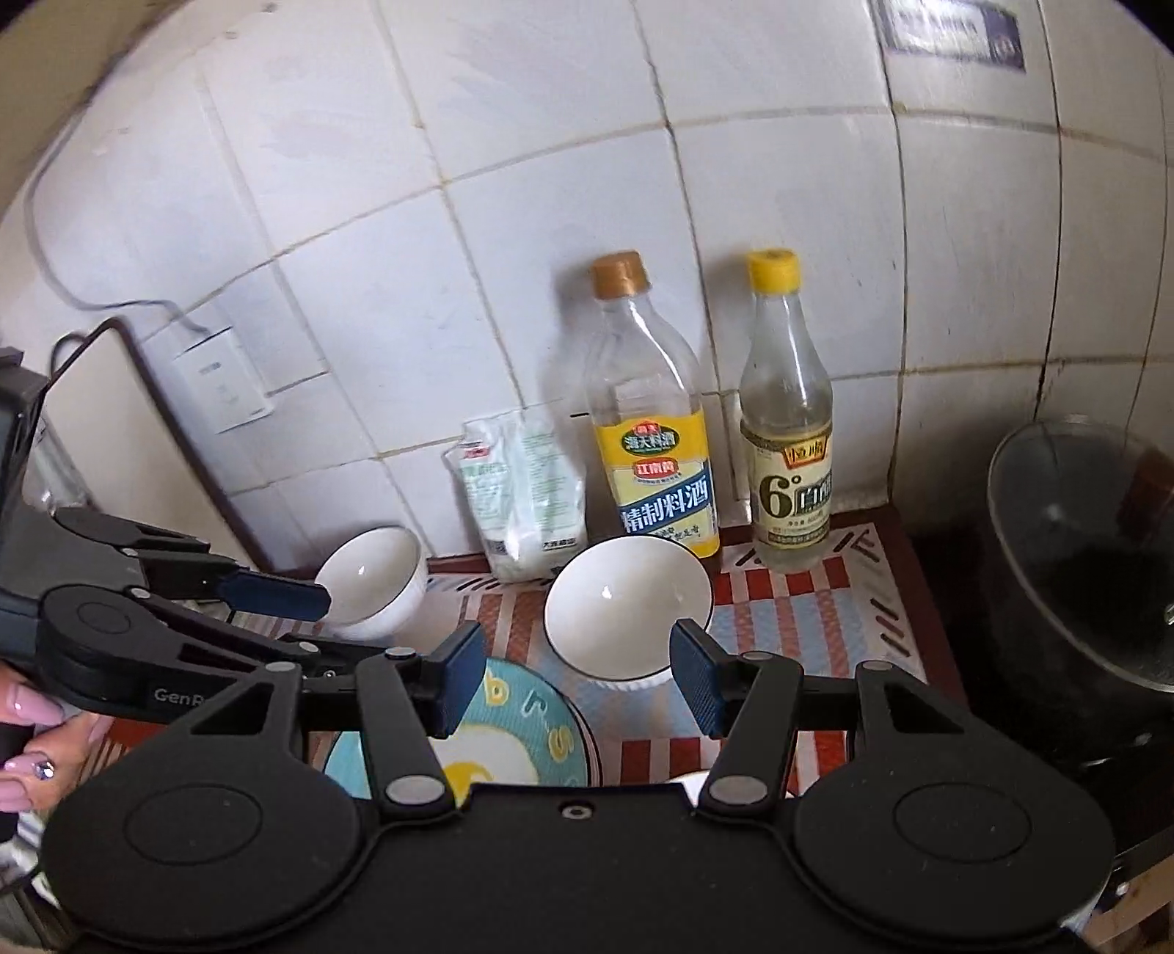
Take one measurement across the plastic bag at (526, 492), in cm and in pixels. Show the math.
Actual span: about 9.8 cm
Endpoints: (471, 511), (584, 474)
Apparent span = sqrt((584 - 471)^2 + (511 - 474)^2) = 119 px
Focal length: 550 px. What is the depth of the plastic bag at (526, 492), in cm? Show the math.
Distance = focal length * actual span / apparent span = 550 * 9.8 / 119 = 45.3 cm
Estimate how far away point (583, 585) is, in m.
0.40
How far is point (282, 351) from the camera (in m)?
0.44
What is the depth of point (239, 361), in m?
0.45
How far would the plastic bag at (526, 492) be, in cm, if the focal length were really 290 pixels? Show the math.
Distance = focal length * actual span / apparent span = 290 * 9.8 / 119 = 23.9 cm
